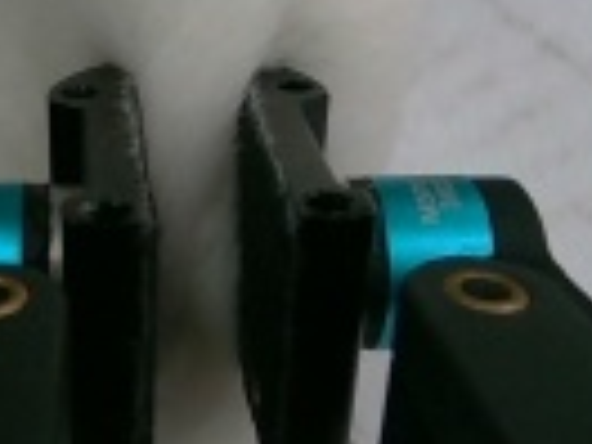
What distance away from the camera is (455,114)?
0.707 ft

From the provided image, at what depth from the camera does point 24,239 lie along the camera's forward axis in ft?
0.280

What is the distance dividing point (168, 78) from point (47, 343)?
4.7cm

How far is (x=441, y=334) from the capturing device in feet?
0.245

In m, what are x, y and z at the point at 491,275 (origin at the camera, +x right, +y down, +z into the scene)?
(0.015, 0.004, 0.082)

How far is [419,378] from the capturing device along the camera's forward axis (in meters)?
0.077

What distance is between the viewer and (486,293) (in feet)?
0.269

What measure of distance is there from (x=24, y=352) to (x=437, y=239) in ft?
0.127

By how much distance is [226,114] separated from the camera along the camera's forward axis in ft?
0.366

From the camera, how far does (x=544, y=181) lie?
0.207 m

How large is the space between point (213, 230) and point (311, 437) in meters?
0.030

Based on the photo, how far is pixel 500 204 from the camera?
92 millimetres

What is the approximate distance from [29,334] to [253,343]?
1.51 inches

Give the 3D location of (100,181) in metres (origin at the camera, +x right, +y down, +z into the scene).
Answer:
(-0.018, -0.004, 0.089)

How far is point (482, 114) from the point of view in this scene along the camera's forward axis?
21.6 cm

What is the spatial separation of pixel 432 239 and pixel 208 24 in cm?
3.6

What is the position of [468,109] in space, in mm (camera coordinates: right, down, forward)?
(35, -24, 217)
